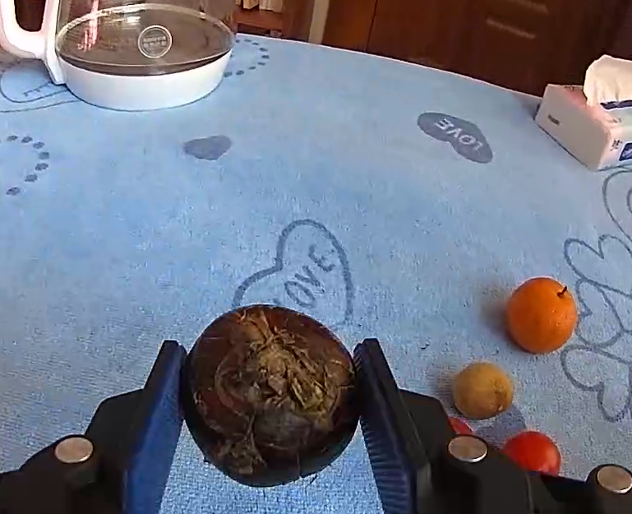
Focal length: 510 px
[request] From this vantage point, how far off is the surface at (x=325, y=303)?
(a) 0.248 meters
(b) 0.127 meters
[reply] (a) 0.248 meters
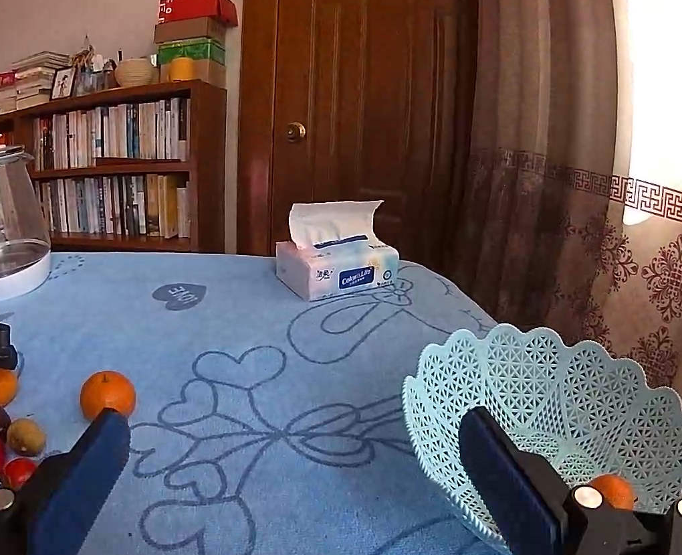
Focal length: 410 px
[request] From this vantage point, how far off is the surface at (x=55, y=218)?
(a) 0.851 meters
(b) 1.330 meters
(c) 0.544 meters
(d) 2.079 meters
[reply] (b) 1.330 meters
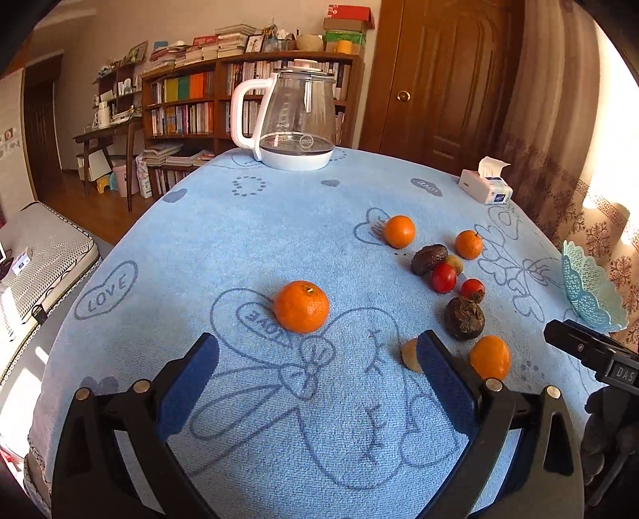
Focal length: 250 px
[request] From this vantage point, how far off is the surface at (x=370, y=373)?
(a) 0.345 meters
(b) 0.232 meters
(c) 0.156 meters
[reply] (c) 0.156 meters
